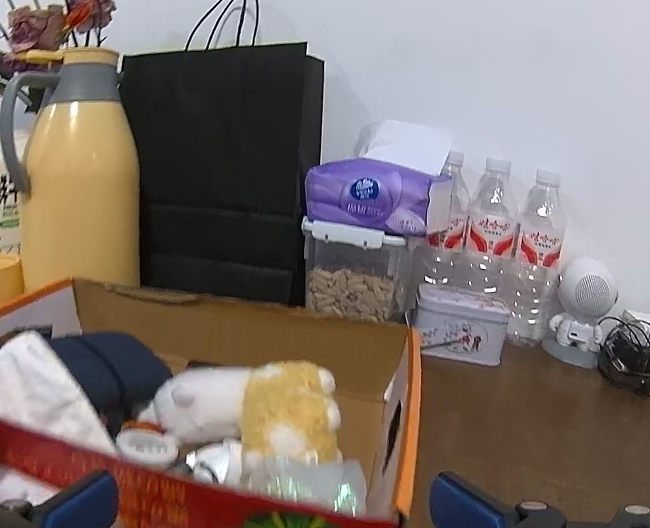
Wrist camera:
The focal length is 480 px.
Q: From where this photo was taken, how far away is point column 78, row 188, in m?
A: Maybe 0.436 m.
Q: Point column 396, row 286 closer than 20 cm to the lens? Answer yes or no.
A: no
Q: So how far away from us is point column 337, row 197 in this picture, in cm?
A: Estimated at 50.4 cm.
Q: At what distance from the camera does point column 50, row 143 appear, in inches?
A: Point column 50, row 143 sits about 16.6 in away.
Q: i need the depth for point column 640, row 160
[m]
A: It's about 0.547 m away.
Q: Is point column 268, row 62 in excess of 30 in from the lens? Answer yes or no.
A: no
